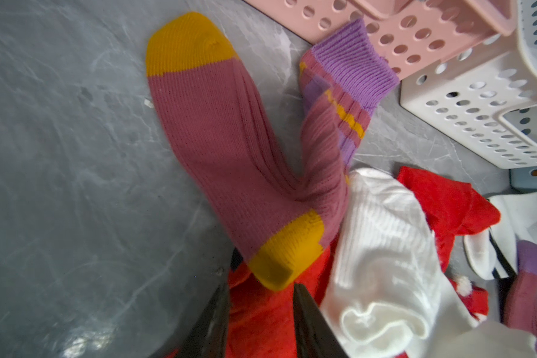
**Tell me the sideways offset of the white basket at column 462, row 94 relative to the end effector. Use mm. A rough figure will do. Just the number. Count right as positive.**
167

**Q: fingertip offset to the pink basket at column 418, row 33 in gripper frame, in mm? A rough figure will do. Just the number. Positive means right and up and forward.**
[108, 111, 106]

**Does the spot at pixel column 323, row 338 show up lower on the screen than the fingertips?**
yes

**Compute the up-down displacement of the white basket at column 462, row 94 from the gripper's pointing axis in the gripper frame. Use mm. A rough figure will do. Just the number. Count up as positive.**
73

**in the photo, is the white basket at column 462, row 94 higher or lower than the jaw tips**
higher

